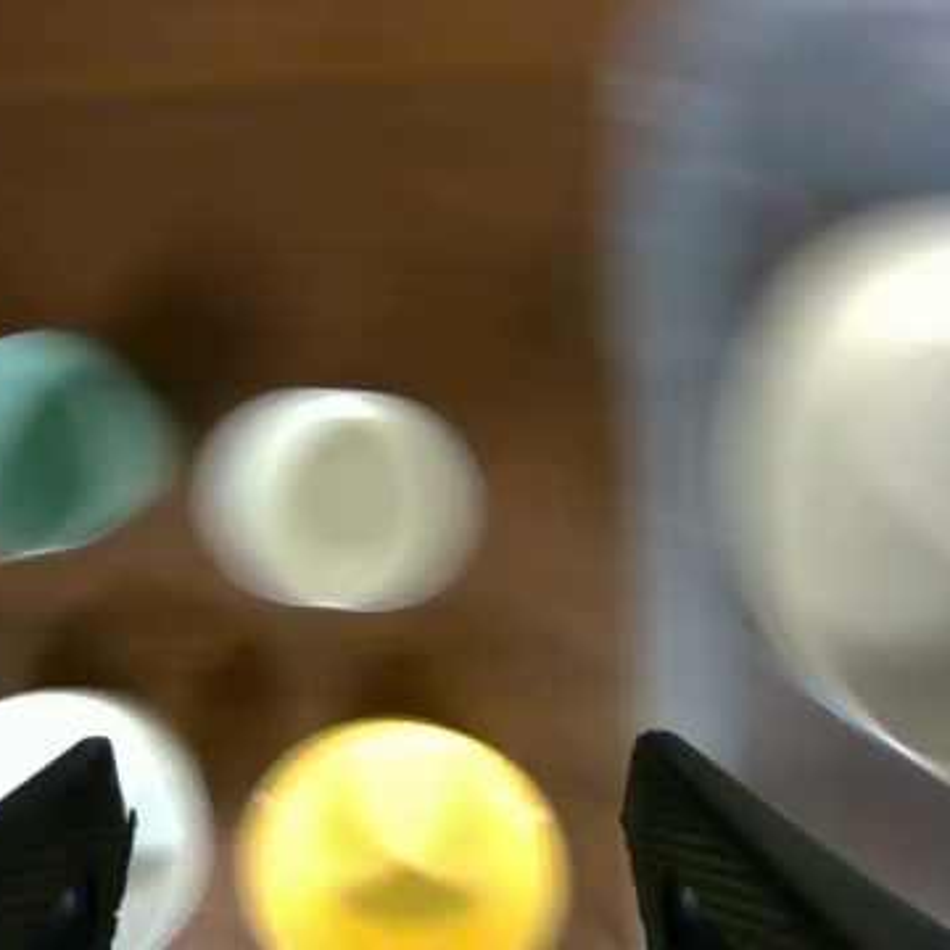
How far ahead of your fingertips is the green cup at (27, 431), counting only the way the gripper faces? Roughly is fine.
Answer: 10 in.
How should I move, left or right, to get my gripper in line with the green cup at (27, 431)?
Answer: Left.
